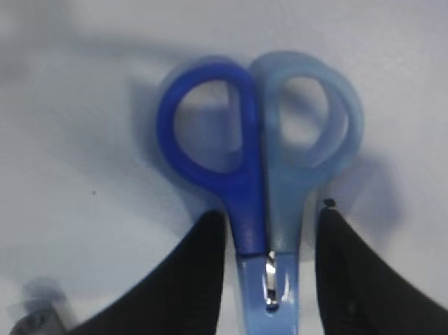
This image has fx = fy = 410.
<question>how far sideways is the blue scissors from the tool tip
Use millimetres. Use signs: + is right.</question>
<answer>-2</answer>
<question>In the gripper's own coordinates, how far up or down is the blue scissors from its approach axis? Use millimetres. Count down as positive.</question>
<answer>-16</answer>
